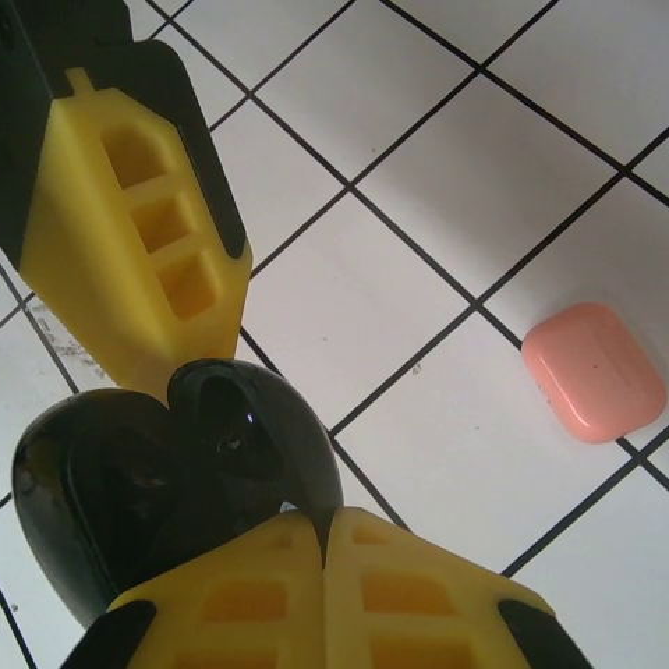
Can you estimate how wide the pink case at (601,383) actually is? For the pink case at (601,383), the width is 4.4 cm.
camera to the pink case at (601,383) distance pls Relative to the camera, the pink case at (601,383) sits at a depth of 23.3 cm.
